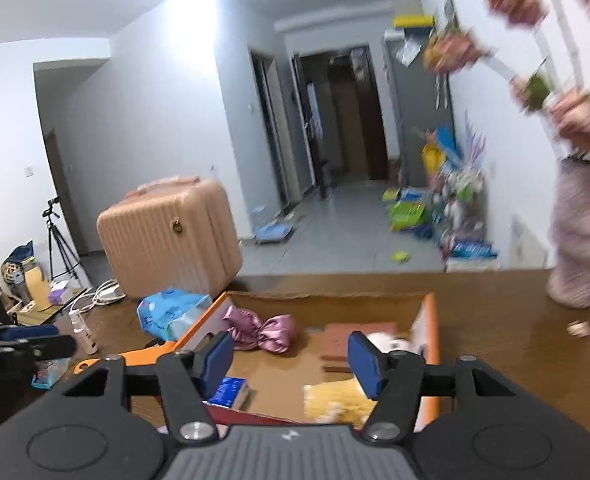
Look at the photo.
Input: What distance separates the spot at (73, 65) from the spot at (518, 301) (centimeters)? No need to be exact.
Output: 398 cm.
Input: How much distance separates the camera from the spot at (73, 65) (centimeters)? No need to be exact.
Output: 243 cm.
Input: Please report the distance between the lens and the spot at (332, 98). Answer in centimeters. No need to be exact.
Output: 429 cm.
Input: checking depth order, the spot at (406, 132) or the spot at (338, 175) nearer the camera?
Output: The spot at (406, 132).
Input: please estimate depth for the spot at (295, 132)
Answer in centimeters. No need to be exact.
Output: 419 cm.
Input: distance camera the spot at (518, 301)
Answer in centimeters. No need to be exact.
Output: 44 cm.
